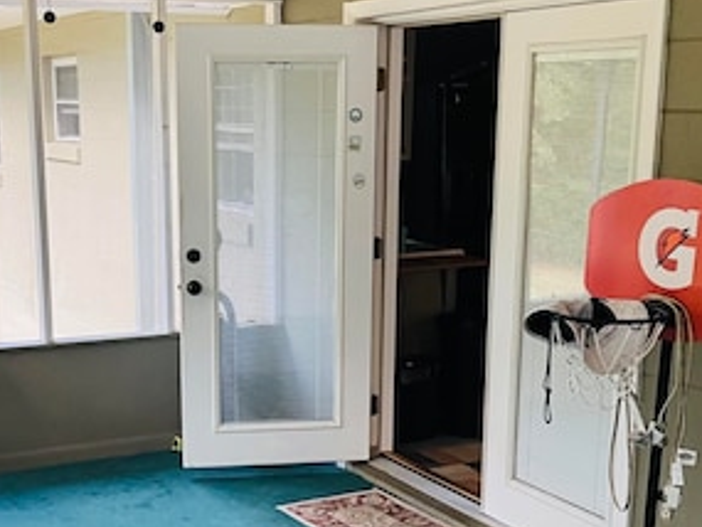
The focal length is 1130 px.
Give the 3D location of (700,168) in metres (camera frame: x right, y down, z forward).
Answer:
(1.04, -0.28, 3.49)

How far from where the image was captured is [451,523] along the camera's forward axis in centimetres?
463

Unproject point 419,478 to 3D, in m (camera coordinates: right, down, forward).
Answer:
(0.31, 0.99, 5.13)

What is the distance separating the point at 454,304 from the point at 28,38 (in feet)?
8.16

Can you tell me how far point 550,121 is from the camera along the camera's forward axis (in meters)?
4.21

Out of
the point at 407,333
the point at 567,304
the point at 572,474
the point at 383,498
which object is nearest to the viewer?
the point at 567,304

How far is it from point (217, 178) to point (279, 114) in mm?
396

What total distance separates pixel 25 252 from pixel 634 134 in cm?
337

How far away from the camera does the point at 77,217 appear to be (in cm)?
628

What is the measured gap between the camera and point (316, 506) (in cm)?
482

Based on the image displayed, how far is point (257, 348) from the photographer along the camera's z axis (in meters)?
5.28

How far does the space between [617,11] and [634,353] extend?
1.38m

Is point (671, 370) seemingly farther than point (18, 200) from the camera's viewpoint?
No

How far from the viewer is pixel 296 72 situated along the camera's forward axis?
5120mm

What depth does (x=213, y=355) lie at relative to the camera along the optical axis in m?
5.13

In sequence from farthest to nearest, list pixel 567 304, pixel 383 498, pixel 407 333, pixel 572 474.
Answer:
pixel 407 333, pixel 383 498, pixel 572 474, pixel 567 304

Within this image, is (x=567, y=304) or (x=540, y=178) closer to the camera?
(x=567, y=304)

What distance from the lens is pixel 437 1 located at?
4626mm

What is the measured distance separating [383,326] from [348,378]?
31 cm

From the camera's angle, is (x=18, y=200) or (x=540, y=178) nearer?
(x=540, y=178)

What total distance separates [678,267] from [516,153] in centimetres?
140

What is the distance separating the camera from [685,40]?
352cm

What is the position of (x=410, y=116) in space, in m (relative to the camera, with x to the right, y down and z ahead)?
(0.29, -0.72, 5.79)
